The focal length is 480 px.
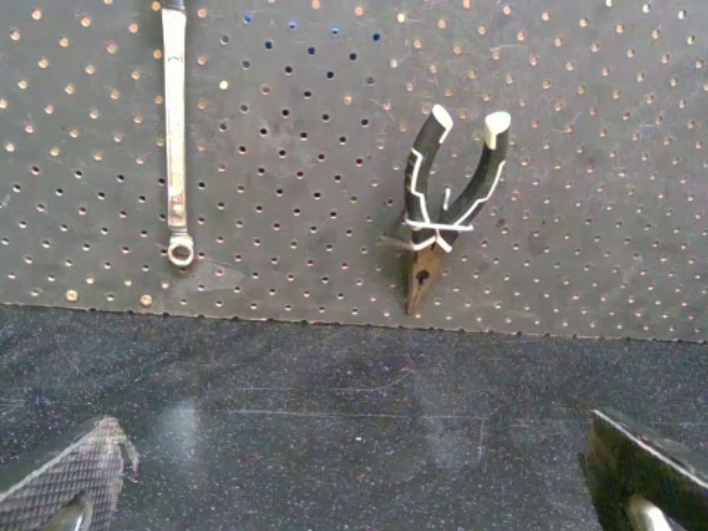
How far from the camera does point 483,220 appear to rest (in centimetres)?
35.3

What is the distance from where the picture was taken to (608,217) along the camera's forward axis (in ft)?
1.195

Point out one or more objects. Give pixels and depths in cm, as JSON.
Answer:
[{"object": "wrench", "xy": [176, 133], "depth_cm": 29.4}]

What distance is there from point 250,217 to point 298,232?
3.5 centimetres

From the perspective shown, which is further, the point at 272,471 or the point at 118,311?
the point at 118,311

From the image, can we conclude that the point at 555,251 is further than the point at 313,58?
Yes

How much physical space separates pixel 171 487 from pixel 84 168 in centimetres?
20.2

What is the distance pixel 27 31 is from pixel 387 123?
8.50 inches

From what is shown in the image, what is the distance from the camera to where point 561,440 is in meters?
0.308

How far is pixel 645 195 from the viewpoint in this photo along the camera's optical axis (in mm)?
358

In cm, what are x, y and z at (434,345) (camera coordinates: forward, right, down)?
(37.3, 6.2, 6.2)

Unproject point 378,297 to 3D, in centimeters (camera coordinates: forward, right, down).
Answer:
(37.1, 1.9, 2.4)

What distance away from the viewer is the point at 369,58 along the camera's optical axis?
29.3 centimetres

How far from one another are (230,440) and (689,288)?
1.260 ft

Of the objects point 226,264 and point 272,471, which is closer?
point 272,471

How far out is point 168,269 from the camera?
1.112 ft

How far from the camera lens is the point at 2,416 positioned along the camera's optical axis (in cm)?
25.8

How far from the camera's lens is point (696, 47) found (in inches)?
12.22
